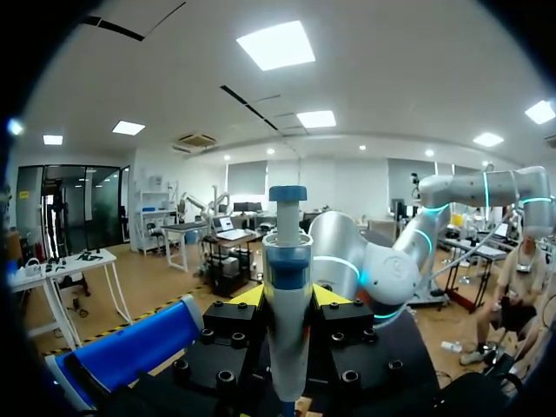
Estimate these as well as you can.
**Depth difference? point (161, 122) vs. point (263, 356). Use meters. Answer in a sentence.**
Point (161, 122) is farther from the camera than point (263, 356) by 1.95 meters.

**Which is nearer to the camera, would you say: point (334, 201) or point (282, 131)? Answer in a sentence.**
Of point (334, 201) and point (282, 131), the lower depth value goes to point (282, 131).

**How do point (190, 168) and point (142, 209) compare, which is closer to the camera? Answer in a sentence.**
Out of point (190, 168) and point (142, 209), closest to the camera is point (142, 209).

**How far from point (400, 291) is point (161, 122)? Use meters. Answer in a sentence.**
Point (400, 291) lies at a distance from point (161, 122) of about 3.66 meters.

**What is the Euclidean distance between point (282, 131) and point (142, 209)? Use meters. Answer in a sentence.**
From point (282, 131) to point (142, 209) it is 3.56 meters.

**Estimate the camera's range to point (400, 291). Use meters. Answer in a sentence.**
From the lens, point (400, 291) is about 0.22 meters away.

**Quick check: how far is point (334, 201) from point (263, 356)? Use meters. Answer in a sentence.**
The 3D distance between point (334, 201) and point (263, 356) comes to 5.00 meters.

